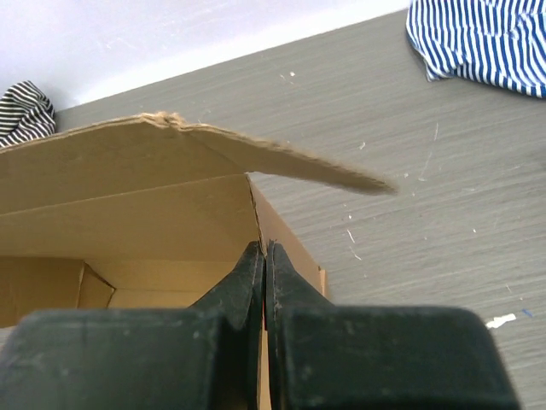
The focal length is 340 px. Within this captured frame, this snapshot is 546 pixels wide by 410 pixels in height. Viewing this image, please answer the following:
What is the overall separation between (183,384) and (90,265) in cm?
35.0

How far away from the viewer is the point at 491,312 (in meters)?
0.29

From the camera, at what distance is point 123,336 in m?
0.03

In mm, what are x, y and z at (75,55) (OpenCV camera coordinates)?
(-369, -292, 634)

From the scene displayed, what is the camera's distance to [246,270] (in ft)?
0.36

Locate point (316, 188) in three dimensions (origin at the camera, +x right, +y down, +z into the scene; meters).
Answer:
(0.059, -0.025, 0.413)

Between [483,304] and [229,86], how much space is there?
49.3cm

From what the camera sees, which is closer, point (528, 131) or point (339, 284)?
point (339, 284)

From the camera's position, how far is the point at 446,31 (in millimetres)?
514

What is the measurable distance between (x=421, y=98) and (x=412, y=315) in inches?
19.40

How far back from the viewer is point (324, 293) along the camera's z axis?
1.073ft

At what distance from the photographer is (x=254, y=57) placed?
62.3 cm

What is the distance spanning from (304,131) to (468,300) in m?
0.29

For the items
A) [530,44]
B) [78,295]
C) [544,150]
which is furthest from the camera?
[530,44]

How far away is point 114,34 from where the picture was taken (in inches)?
24.11

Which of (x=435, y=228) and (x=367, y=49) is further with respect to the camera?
(x=367, y=49)

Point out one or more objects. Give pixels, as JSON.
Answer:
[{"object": "box", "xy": [129, 222]}]

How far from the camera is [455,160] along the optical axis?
0.39 m
